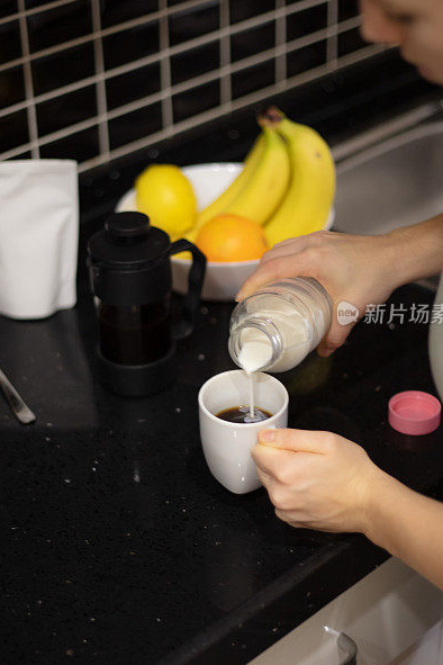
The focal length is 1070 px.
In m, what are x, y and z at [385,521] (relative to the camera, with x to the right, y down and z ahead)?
(0.14, 0.16, 0.90)

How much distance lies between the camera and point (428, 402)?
117 cm

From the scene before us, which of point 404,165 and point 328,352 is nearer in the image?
point 328,352

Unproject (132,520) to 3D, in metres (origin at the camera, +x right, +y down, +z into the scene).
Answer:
(-0.09, 0.18, 1.03)

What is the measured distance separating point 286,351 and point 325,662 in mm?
304

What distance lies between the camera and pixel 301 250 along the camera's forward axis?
1.16m

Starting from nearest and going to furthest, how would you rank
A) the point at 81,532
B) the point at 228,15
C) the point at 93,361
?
the point at 81,532
the point at 93,361
the point at 228,15

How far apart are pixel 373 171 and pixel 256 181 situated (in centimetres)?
37

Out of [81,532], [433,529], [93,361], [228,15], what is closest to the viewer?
[433,529]

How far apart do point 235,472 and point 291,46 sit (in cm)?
94

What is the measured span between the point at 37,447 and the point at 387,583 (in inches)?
15.3

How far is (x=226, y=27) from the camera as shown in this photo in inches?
64.2

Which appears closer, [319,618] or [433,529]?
[433,529]

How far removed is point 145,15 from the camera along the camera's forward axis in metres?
1.51

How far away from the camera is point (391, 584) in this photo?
1106mm

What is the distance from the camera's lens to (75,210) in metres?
1.30

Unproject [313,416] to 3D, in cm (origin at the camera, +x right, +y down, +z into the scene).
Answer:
(10, 9, 117)

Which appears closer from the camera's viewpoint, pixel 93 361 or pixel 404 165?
pixel 93 361

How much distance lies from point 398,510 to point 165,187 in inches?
25.1

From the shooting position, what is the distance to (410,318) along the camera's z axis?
133 centimetres

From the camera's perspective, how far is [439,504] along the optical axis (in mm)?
883

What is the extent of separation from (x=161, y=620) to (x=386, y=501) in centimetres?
22

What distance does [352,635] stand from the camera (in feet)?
3.51
